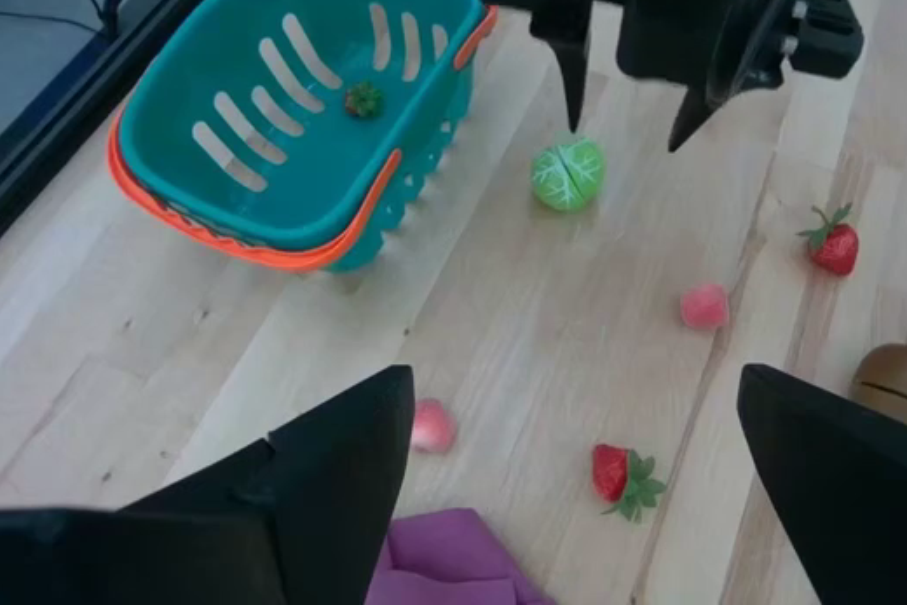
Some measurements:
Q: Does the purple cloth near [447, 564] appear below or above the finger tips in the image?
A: below
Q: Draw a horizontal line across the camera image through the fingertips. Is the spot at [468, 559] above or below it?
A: below
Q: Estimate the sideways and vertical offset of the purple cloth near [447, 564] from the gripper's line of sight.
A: 5.6 cm left, 18.6 cm down
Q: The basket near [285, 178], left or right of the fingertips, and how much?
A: 19.4 cm left
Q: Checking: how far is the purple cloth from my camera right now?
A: 30.6 cm
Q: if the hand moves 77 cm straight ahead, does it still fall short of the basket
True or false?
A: false
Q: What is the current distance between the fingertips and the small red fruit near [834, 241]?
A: 32.8 cm
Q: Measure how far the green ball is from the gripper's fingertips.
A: 28.7 cm
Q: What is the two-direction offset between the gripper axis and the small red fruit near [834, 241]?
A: 18.9 cm right, 3.7 cm down
